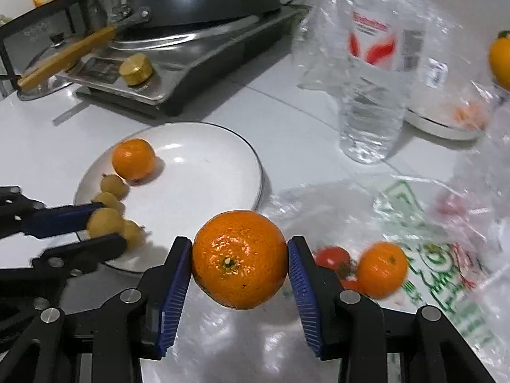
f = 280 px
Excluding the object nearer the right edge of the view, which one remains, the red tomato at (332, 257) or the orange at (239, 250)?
the orange

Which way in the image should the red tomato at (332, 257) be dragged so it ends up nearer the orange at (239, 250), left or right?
left

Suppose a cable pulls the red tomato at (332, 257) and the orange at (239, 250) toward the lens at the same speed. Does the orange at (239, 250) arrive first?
yes

